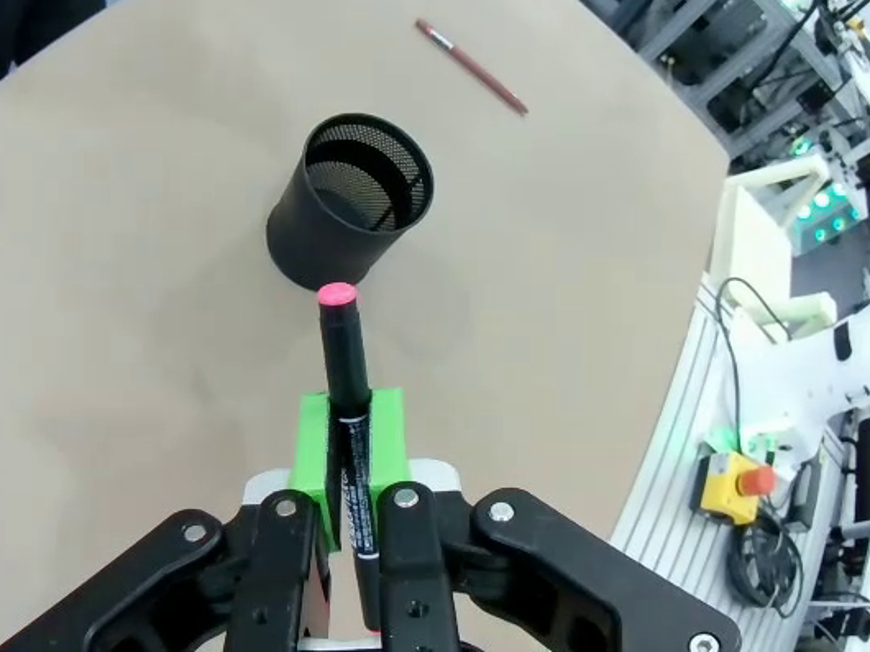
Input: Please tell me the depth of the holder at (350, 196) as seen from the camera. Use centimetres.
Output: ~41.8 centimetres
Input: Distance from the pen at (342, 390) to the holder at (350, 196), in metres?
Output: ~0.290 metres
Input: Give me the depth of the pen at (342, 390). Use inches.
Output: ~5.5 inches
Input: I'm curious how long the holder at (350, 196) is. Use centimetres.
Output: ~12.3 centimetres
